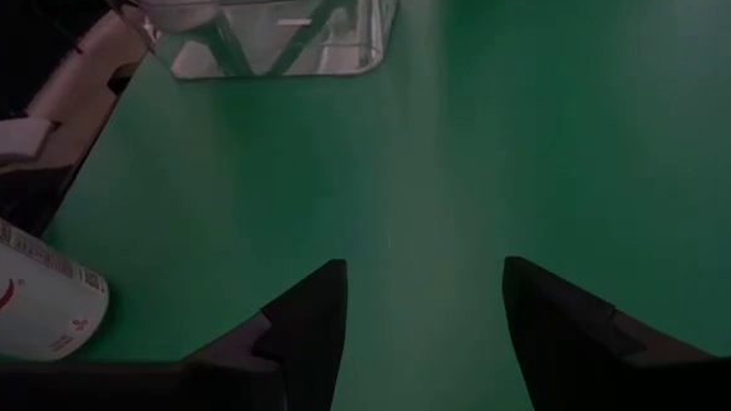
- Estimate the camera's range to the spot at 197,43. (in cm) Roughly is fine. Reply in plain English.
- The depth of the spot at 197,43 is 46 centimetres.
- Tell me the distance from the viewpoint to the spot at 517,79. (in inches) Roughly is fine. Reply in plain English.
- In camera coordinates, the spot at 517,79 has a depth of 13 inches.
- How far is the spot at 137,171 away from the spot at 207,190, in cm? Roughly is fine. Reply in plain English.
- The actual distance between the spot at 137,171 and the spot at 207,190 is close to 8 centimetres.
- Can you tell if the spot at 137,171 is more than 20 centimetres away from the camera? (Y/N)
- Y
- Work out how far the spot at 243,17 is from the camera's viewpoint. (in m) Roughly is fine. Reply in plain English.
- The distance between the lens and the spot at 243,17 is 0.48 metres.
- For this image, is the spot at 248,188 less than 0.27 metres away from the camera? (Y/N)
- N
